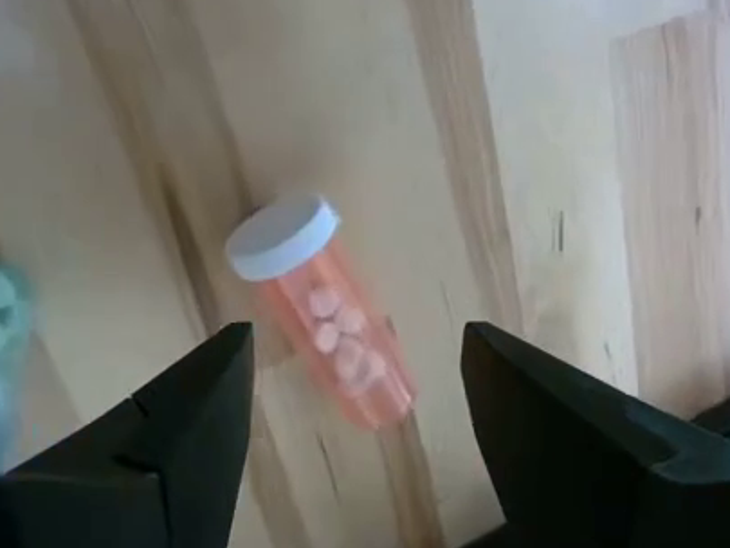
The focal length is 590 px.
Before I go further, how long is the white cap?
31 millimetres.
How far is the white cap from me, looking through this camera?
157 millimetres.
